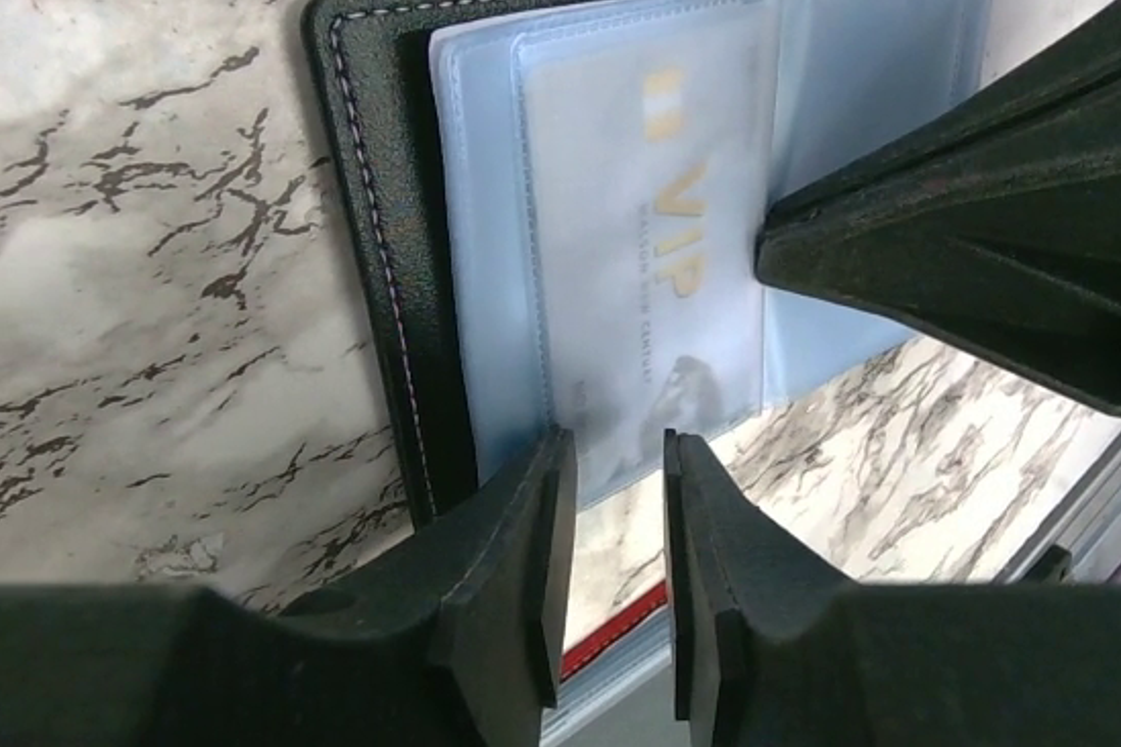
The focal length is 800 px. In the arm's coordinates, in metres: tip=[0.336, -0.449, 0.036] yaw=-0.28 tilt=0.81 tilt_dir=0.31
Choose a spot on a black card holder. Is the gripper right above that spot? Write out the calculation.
Black card holder: pixel (364, 33)
Spot straight below the gripper: (588, 430)
Offset right in the picture ≈ -0.032 m
Offset up in the picture ≈ 0.073 m
Picture right, in the arm's axes = (cos(yaw), sin(yaw)) = (cos(-0.28), sin(-0.28)) = (0.961, -0.276)
Picture up, in the arm's axes = (-sin(yaw), cos(yaw)) = (0.276, 0.961)
Move = offset right × picture right + offset up × picture up = -0.032 × (0.961, -0.276) + 0.073 × (0.276, 0.961) = (-0.011, 0.079) m
New position = tip + move = (0.336, -0.449) + (-0.011, 0.079) = (0.325, -0.370) m
Length of the move = √((-0.011)² + 0.079²) = 0.080 m
Lined up (within 0.02 m)? 0.080 ≥ 0.02, so no
